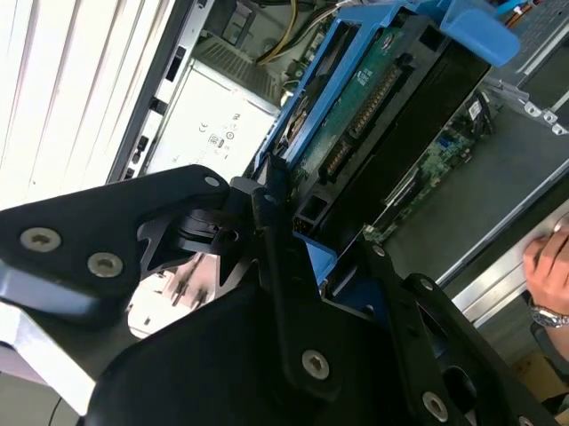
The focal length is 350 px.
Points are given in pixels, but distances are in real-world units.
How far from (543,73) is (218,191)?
0.464 m

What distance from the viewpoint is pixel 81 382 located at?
6.1cm

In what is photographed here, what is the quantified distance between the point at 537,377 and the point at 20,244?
2.558 metres

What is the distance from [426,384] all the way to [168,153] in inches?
11.02

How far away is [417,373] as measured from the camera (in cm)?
7.5

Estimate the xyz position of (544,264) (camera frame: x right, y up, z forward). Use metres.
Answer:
(0.400, -0.082, 0.533)

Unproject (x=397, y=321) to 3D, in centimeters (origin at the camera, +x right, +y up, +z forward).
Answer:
(2.9, -2.8, 8.8)

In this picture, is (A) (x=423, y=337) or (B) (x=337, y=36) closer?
(A) (x=423, y=337)

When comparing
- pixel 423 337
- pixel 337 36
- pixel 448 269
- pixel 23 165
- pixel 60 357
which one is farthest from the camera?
pixel 23 165

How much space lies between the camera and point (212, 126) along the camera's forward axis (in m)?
0.293

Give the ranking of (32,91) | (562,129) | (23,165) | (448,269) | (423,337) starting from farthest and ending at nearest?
(23,165)
(32,91)
(448,269)
(562,129)
(423,337)

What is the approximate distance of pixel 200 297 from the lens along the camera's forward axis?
58.7 centimetres

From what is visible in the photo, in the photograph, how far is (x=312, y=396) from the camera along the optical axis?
0.061m

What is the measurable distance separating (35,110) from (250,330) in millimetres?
504

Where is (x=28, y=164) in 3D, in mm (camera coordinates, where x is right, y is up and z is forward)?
(-353, 63, 482)

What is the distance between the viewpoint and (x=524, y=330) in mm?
1922

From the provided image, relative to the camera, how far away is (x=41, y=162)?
481 millimetres

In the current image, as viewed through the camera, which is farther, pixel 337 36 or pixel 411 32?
pixel 337 36

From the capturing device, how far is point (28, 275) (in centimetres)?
6.2

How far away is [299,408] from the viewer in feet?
0.203

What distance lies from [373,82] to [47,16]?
440mm

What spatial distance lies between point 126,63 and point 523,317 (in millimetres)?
2218

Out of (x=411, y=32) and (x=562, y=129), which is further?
(x=562, y=129)
